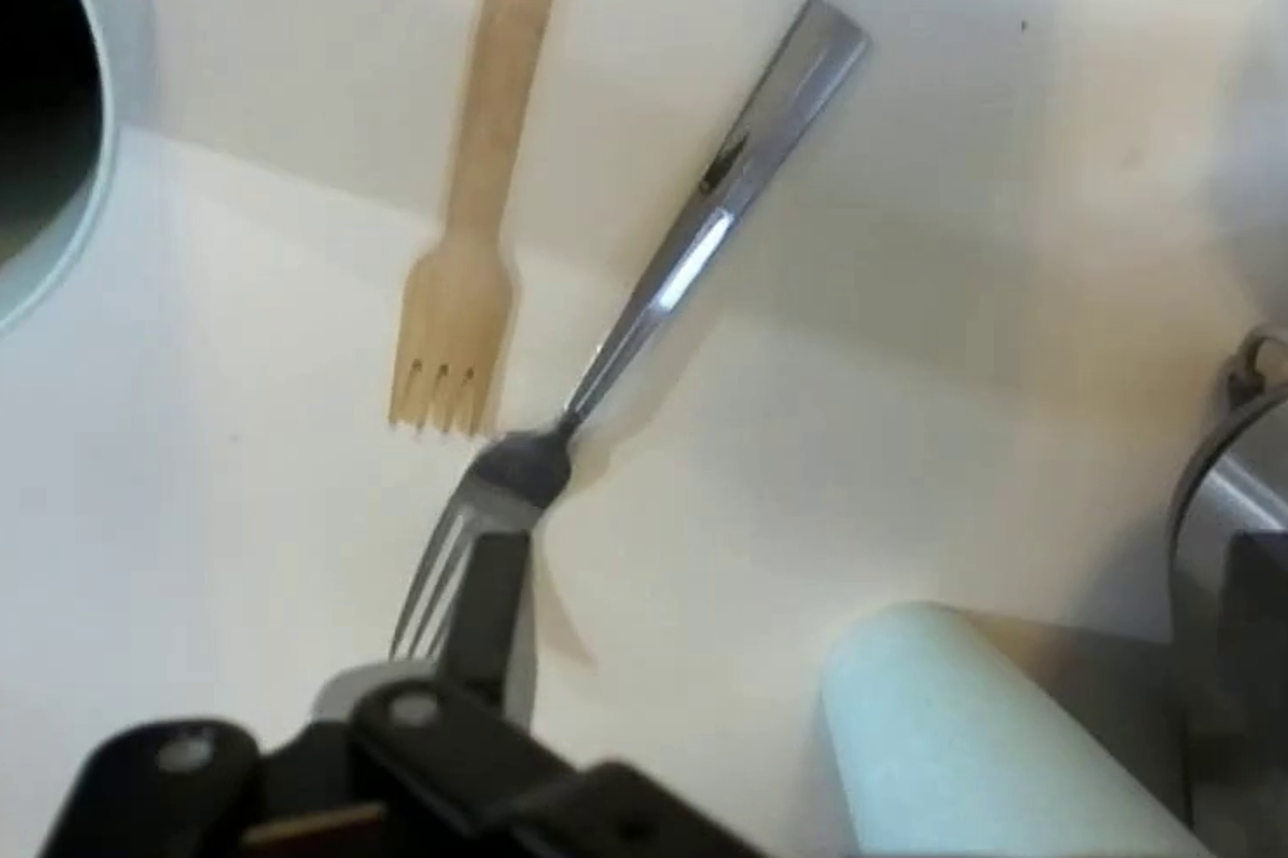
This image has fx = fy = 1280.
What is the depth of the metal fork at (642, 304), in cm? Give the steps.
Actual span ≈ 21.3 cm
Edges: (390, 653), (849, 19)
Span in pixels = sqrt((849 - 390)^2 + (653 - 19)^2) = 783 px
Depth = focal length * actual span / span in pixels = 1280 * 21.3 / 783 = 34.8 cm
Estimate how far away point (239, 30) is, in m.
0.291
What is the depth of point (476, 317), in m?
0.329
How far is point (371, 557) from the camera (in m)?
0.357
